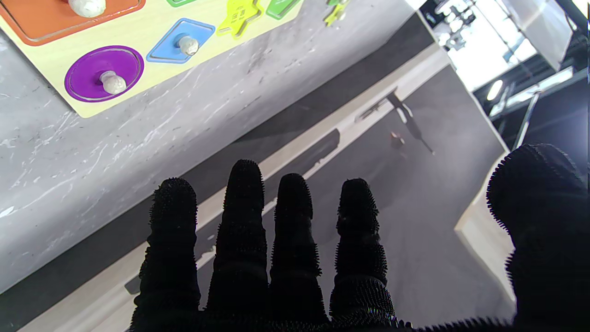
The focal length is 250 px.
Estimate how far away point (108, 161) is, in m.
0.266
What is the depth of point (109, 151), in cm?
25.1
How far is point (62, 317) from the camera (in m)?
0.364
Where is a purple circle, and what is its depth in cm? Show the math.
Position in the image: (103, 74)
Edges: (67, 92), (140, 55)
Size in pixels = √((140 - 67)² + (92 - 55)²) = 82 px
True size ≈ 4.9 cm
Depth = focal length × true size / size in pixels = 250 × 4.9 / 82 = 14.9 cm
